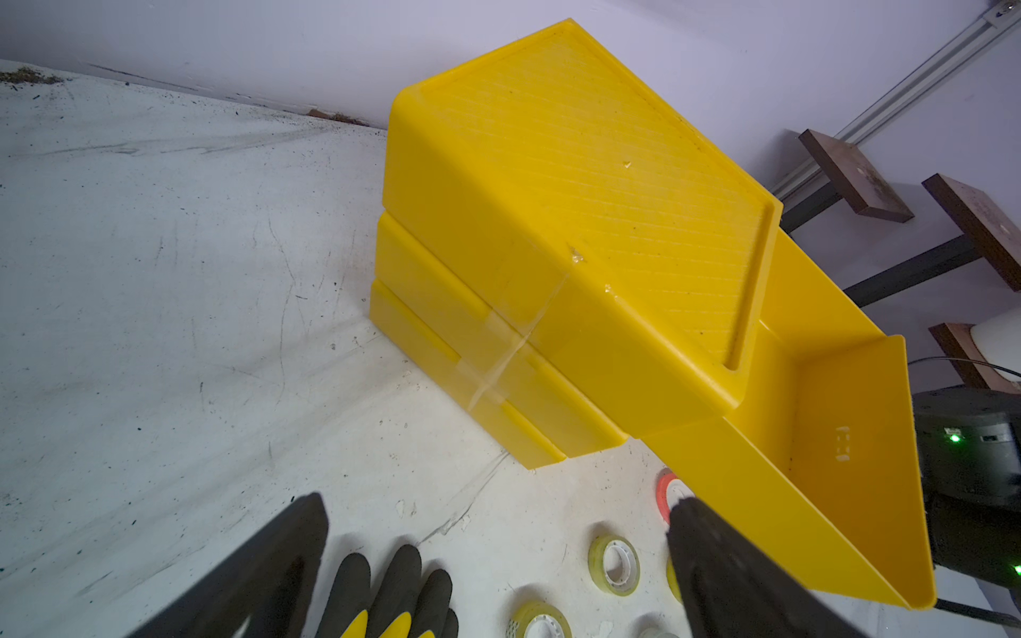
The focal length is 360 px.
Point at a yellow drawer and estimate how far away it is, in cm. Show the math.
Location: (558, 187)
Edge pixels: (438, 76), (749, 361)
Size in pixels = √((749 − 438)² + (361 − 76)²) = 422 px
Physical size ≈ 20.0 cm
Distance from the camera = focal length × physical size / size in pixels = 360 × 20.0 / 422 = 17.1 cm
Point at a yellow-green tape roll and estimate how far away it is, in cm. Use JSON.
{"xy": [614, 570], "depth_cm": 32.5}
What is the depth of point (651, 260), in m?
0.181
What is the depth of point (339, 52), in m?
0.388
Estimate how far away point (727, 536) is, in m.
0.079
